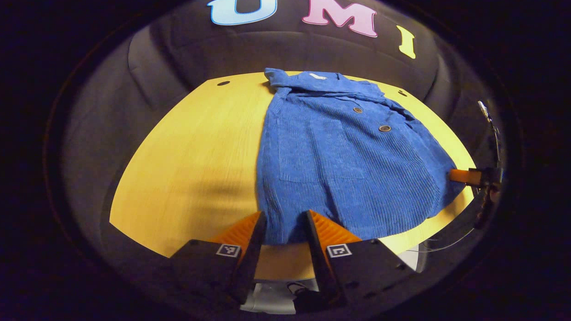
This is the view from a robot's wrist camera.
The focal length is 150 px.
From where this photo was taken, how far away is point [183, 222]? 14.0 cm
Of the two, point [160, 142] and point [178, 218], which one is farther back? Point [160, 142]
How much farther off is point [234, 126] than point [343, 229]? 16.4 cm
How much distance separates the camera from point [373, 204]? 14.5 cm
what's the real distance point [373, 204] to point [234, 126] 26.9 cm
How far apart are point [296, 191] and point [343, 229] in real space, point to point? 8.0 cm
